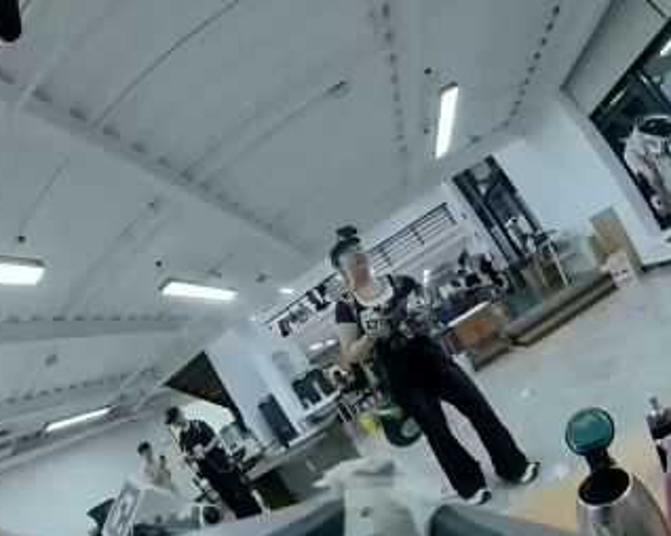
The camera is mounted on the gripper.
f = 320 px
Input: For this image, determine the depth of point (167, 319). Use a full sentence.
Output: The estimated depth of point (167, 319) from the camera is 394.2 cm.
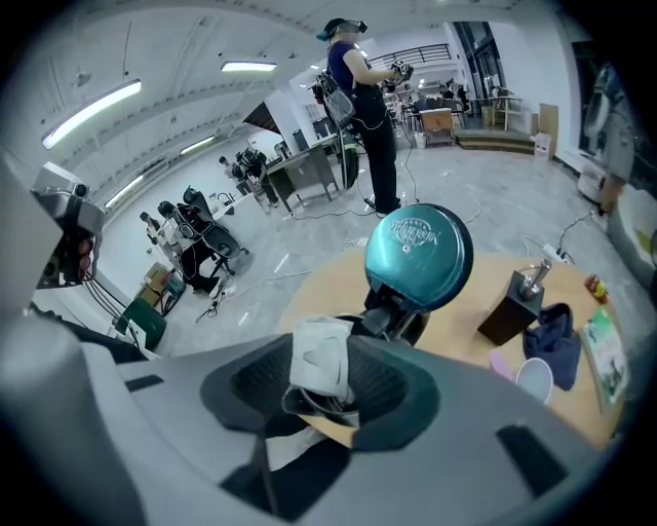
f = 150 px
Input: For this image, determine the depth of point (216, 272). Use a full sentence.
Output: The estimated depth of point (216, 272) from the camera is 204.8 cm.
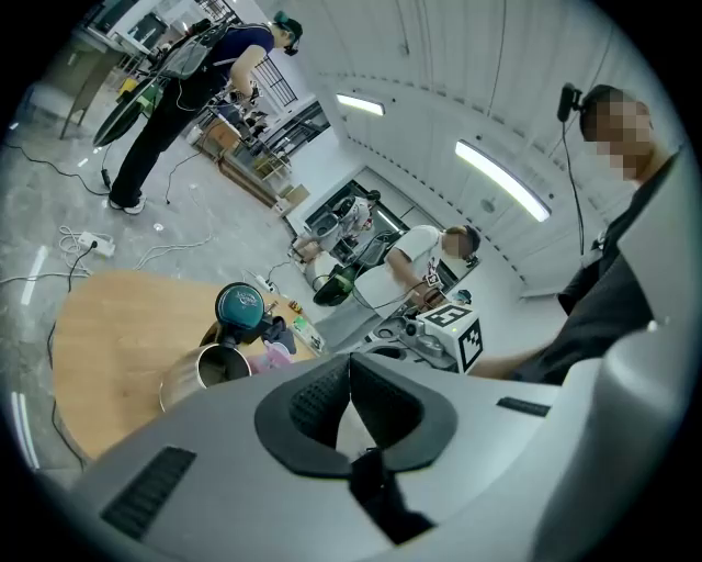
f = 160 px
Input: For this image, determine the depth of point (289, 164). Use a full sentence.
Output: The estimated depth of point (289, 164) from the camera is 370.4 cm.
